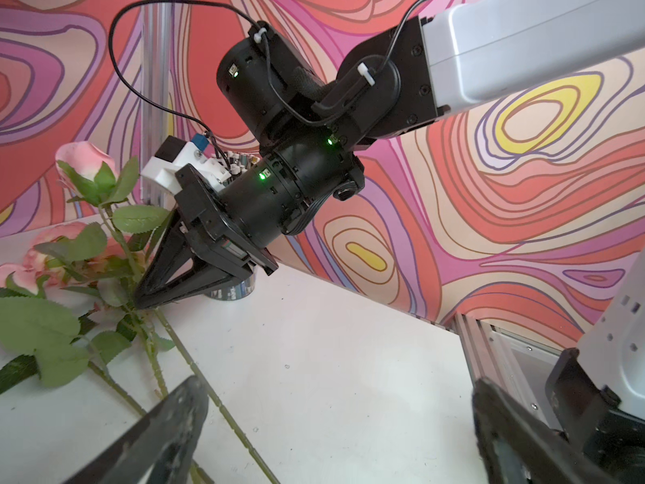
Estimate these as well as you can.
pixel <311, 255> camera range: 24.2 in.
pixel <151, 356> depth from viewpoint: 11.1 in.
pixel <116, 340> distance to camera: 11.2 in.
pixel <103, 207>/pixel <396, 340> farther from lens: Pixel <396, 340>.
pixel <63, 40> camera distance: 17.2 in.
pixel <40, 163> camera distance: 18.0 in.
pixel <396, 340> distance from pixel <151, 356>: 12.9 in.
